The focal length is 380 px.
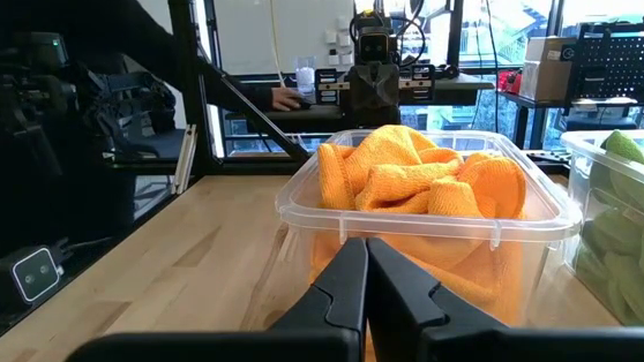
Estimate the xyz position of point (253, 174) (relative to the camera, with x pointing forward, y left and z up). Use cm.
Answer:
(80.1, 14.5, 1.3)

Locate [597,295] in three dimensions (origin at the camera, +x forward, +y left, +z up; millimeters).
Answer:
(368, -281, -117)

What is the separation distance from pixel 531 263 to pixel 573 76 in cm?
258.2

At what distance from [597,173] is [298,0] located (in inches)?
141.58

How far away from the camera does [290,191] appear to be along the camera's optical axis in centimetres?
26.6

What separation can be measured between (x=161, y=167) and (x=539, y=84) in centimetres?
243.9

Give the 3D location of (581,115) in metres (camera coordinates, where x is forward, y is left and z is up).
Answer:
(2.456, -1.738, 0.437)

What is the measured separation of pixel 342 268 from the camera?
0.08 metres

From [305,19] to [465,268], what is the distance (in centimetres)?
366.9

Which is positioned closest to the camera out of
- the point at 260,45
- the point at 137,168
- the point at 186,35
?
the point at 186,35

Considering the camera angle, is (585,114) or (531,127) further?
(531,127)

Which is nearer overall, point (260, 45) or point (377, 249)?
point (377, 249)

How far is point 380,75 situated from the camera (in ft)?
1.75

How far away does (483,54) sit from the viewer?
11.014 ft

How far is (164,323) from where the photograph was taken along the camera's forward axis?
36.1 centimetres

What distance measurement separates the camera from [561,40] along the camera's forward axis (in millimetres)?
2309

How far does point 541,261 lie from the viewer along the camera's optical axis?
0.714ft

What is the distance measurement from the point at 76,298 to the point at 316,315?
1.464 ft

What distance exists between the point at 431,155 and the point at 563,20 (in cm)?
359.7

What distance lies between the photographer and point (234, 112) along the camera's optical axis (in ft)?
2.72

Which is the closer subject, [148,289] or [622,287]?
[622,287]

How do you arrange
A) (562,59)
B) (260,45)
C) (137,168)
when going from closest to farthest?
(137,168), (562,59), (260,45)

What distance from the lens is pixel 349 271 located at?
0.08 meters
